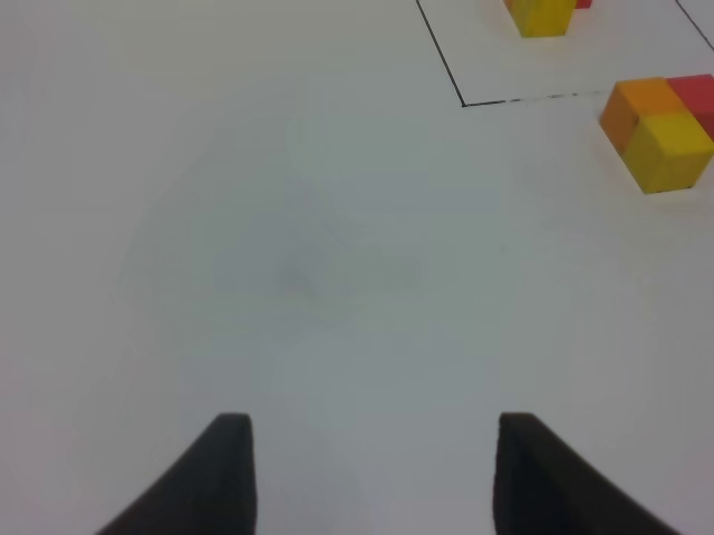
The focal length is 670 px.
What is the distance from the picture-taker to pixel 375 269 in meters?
0.45

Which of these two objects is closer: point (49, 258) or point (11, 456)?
point (11, 456)

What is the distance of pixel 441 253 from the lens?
45.6 centimetres

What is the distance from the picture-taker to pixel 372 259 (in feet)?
1.47

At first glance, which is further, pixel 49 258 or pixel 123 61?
pixel 123 61

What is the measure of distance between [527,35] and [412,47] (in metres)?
0.11

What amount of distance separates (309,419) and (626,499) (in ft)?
0.98

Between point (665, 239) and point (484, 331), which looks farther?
point (665, 239)

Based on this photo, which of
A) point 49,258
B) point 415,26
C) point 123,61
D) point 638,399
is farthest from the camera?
point 415,26

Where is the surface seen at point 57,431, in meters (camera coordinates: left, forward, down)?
(0.163, 0.365, 0.086)

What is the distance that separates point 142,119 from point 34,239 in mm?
129

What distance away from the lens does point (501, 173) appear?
1.660 feet

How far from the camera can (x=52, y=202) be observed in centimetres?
46.4

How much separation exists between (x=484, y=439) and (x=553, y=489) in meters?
0.29

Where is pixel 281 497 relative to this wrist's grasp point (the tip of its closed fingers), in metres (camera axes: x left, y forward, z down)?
(0.045, 0.226, 0.086)

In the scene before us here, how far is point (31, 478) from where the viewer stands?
13.71 inches

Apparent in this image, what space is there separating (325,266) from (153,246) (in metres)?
0.11

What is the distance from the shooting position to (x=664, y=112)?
1.629 ft

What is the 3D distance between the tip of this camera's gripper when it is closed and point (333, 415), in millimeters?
262

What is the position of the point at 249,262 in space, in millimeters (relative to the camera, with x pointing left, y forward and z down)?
(75, 442, -6)

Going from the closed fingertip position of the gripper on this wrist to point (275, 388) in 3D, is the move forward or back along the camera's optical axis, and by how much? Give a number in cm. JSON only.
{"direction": "forward", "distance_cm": 26.4}

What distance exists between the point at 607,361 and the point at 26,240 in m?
0.38

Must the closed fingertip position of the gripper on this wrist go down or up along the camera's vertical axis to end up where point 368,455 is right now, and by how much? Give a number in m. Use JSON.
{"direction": "down", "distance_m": 0.069}

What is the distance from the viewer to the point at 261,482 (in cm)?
35.4

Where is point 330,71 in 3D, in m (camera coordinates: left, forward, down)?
(0.027, 0.568, -0.167)

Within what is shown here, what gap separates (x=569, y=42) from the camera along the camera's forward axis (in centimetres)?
61.2

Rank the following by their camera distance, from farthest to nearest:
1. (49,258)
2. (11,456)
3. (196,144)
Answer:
(196,144)
(49,258)
(11,456)
